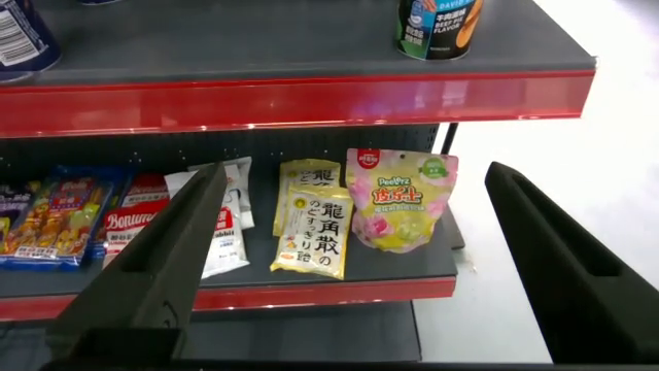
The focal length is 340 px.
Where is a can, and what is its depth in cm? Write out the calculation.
Pixel: (438, 22)
Edge pixels: (397, 29), (474, 29)
Apparent span = 474 − 397 = 77 px
Actual span ≈ 6.3 cm
Depth = focal length × actual span ÷ apparent span = 340 × 6.3 ÷ 77 = 27.8 cm
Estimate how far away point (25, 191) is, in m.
0.734
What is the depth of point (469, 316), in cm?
112.8
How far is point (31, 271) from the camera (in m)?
0.631
